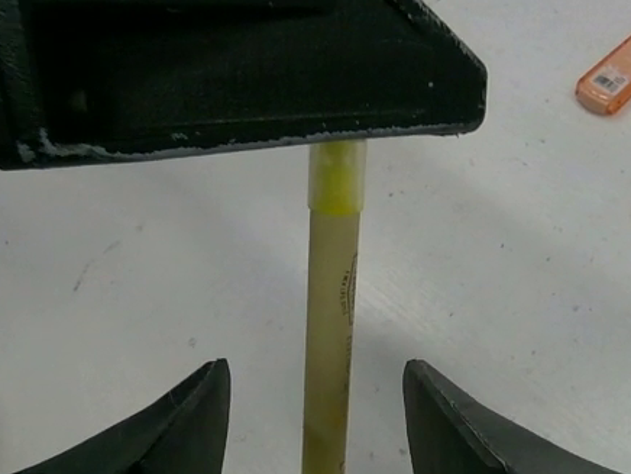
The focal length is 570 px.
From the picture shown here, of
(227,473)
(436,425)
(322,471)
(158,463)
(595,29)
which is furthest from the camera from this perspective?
(595,29)

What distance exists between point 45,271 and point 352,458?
24.2 cm

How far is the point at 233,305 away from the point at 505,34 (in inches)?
9.38

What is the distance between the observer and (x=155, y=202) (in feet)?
1.250

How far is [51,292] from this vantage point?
37.2 cm

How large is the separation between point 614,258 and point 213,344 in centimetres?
21.9

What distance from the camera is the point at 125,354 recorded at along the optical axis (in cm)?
33.6

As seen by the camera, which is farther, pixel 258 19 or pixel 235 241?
pixel 235 241

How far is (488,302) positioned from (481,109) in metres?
0.201

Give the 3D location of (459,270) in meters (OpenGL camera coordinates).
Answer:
(0.077, -0.018, -0.304)

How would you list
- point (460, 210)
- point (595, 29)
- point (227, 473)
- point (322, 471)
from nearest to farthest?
point (322, 471), point (227, 473), point (460, 210), point (595, 29)

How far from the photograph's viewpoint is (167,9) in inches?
3.63

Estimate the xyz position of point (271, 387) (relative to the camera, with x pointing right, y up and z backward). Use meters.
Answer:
(-0.024, -0.081, -0.303)

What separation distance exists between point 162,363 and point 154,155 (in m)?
0.257

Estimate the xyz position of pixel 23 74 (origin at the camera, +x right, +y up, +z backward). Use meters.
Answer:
(-0.041, 0.023, -0.081)

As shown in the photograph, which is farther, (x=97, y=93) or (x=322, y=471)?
(x=322, y=471)

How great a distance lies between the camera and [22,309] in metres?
0.372

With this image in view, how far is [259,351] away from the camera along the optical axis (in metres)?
0.314

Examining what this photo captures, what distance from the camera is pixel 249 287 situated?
0.334 meters

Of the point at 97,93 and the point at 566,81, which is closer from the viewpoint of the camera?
the point at 97,93

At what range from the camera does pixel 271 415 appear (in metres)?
0.296

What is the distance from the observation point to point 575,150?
31.8 cm

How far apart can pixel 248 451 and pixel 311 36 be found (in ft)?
0.796
